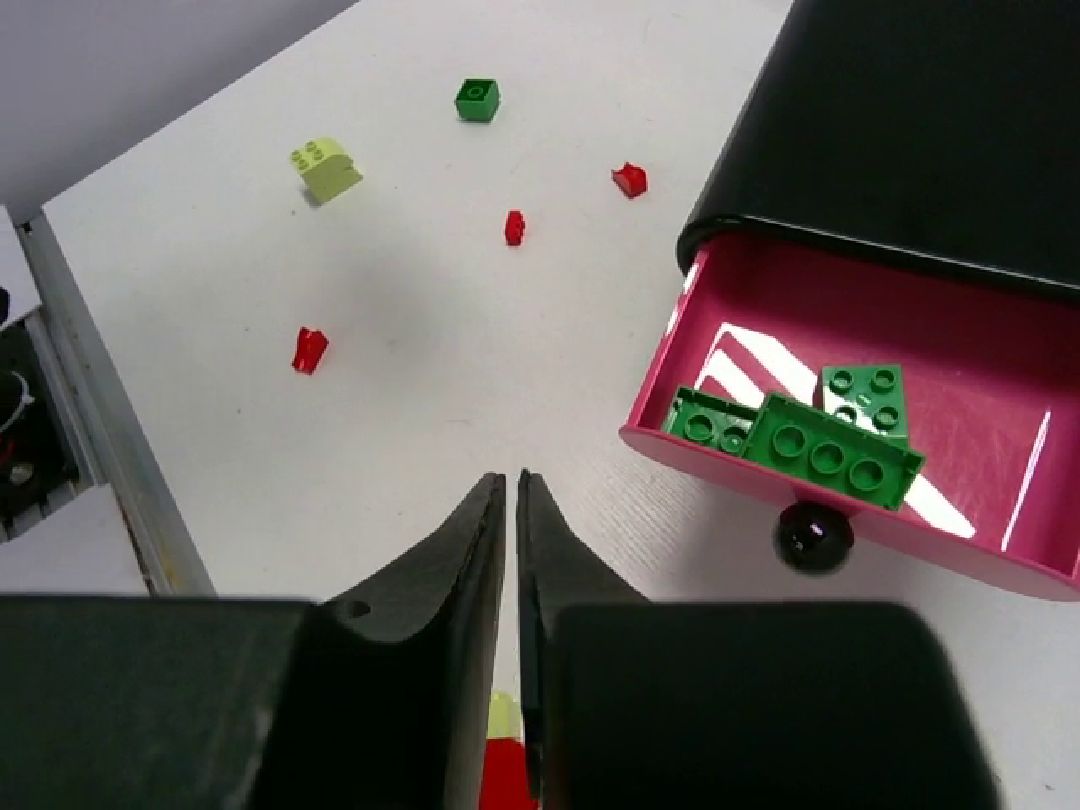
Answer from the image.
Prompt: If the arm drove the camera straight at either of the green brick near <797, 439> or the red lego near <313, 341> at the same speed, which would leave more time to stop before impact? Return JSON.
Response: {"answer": "the red lego"}

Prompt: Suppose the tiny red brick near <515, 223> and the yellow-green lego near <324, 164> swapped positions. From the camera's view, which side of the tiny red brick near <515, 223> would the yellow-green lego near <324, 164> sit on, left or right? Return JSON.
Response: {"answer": "right"}

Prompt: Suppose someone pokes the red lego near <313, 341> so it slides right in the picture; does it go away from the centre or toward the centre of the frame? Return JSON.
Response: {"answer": "toward the centre"}

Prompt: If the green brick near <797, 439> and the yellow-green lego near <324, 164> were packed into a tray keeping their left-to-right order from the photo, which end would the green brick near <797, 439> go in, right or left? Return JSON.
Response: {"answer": "right"}

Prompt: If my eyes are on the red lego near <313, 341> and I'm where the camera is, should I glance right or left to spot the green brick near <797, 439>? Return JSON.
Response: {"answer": "right"}

